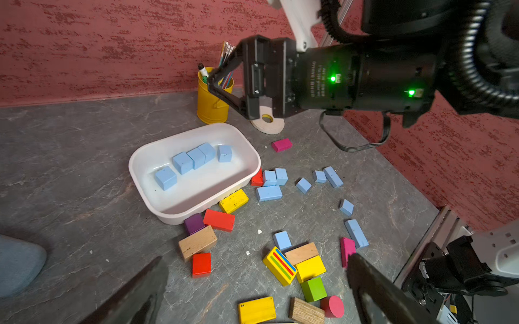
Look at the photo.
Input: Along the tool's pointing axis, how far past the tip is the white tray @ (208, 184), in inches? Number only.
Output: 11.4
Input: Camera view: the wooden block @ (199, 242) left or right of the gripper?
Output: left
Input: Find: distance between gripper tips and the red block @ (219, 219). In inches, please. Number only.
Output: 11.3
Input: Quick one: lateral offset from the jaws to the blue block @ (357, 236), in inches? Number only. Count right as positive.
Output: 9.5
Input: Need the left-right offset of the white tray @ (208, 184) wrt the fingertips. In inches, please. Number only. Use signs: + is right.
Output: -4.4
Input: How far must the jaws travel forward to reach the level of the wooden block @ (199, 242), in inches? Number only.
Output: 6.4
